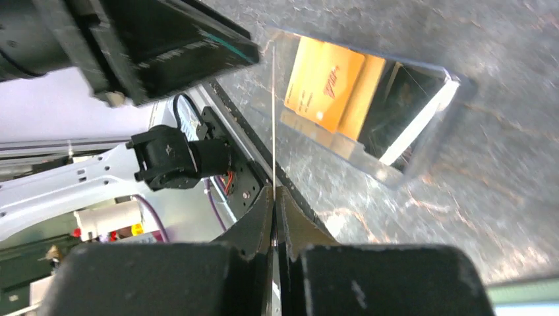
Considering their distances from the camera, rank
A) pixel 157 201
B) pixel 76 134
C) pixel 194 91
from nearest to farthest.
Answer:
1. pixel 194 91
2. pixel 76 134
3. pixel 157 201

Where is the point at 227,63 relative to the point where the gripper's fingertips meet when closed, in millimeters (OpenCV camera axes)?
(-33, -80, 38)

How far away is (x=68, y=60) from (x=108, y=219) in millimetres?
801

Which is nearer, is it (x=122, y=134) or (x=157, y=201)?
(x=122, y=134)

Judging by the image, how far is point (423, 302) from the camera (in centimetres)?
2.9

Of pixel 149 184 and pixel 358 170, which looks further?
pixel 149 184

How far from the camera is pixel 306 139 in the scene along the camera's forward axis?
0.364 meters

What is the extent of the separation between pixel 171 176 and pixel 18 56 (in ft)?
0.828

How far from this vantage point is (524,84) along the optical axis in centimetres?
20.4

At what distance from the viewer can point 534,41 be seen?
0.650ft

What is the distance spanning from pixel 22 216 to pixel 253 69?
1.133ft

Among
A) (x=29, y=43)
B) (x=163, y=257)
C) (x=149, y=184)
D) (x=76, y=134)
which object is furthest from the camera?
(x=76, y=134)

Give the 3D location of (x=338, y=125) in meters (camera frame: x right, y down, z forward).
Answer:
(0.067, -0.037, 0.314)

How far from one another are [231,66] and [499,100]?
0.203 m

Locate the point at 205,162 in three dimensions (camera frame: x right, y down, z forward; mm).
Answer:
(-111, 5, 437)

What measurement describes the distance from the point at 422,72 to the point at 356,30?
85mm

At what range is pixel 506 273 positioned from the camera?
22.5 centimetres

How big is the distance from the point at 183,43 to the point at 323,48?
184 millimetres

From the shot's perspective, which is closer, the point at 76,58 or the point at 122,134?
the point at 76,58

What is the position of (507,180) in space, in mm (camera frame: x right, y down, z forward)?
(178, 17, 218)

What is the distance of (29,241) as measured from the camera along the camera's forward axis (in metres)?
4.931

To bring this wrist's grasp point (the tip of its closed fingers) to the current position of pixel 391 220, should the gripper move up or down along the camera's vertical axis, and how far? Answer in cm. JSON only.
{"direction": "down", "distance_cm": 4.6}

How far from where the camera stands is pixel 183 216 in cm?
66.7

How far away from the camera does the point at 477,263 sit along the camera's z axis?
0.239 meters

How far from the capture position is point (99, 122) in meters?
0.661

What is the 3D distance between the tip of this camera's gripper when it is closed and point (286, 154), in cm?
24.5

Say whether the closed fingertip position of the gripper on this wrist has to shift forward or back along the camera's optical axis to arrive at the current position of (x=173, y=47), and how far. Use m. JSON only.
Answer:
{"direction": "forward", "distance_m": 0.019}
